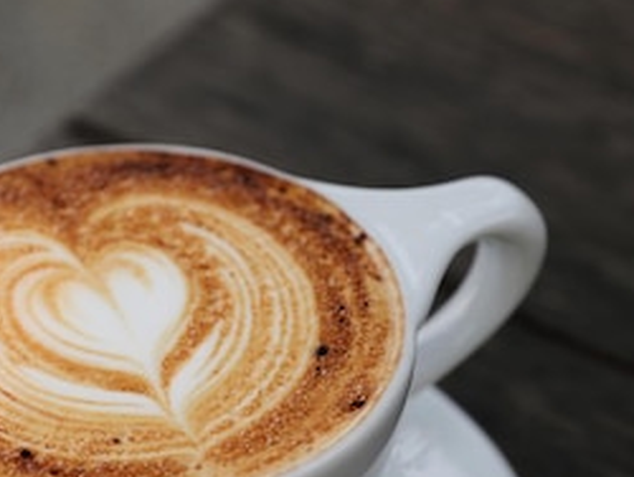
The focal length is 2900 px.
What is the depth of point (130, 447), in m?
0.490
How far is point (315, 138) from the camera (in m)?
0.674
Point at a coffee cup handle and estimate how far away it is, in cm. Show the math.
Location: (439, 244)
Edge pixels: (424, 189), (485, 341)
Span in pixels = sqrt((485 - 424)^2 + (341 - 189)^2) = 164 px
Physical span: about 3.0 cm
Distance = focal length * physical span / span in pixels = 2900 * 3.0 / 164 = 53.0 cm
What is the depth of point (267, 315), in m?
0.517
